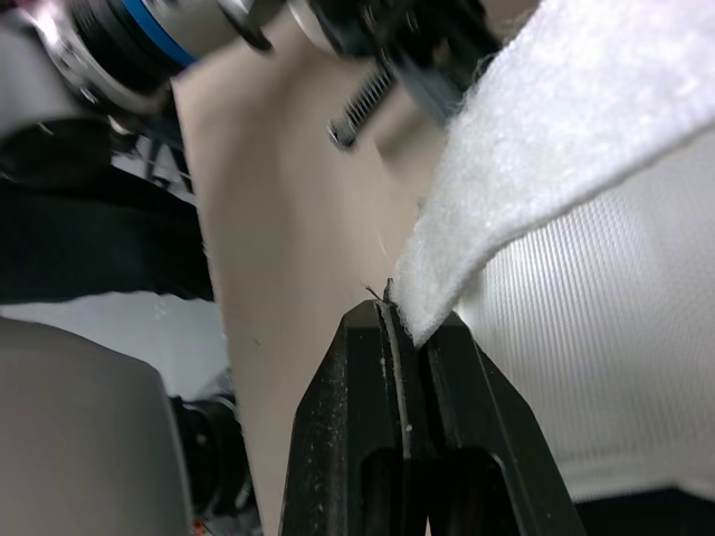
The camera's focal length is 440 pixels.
(1) Estimate, in the real 3D scene, the distance from the surface at (221, 28) to the surface at (112, 77).
A) 2.6 inches
B) 5.6 inches
Solution: A)
(2) Compare the depth of the surface at (67, 147) and the surface at (426, 279); which is closer to the camera?
A) the surface at (67, 147)
B) the surface at (426, 279)
Solution: B)
(3) What's the camera depth reading for the surface at (221, 28)?
A) 4.9 inches
B) 9.1 inches
Solution: B)
(4) What depth does the camera see the surface at (196, 34) at?
A) 5.7 inches
B) 8.9 inches
Solution: B)
(5) I need to know: is the surface at (6, 134) over 20 inches from the camera?
A) No
B) Yes
Solution: A)
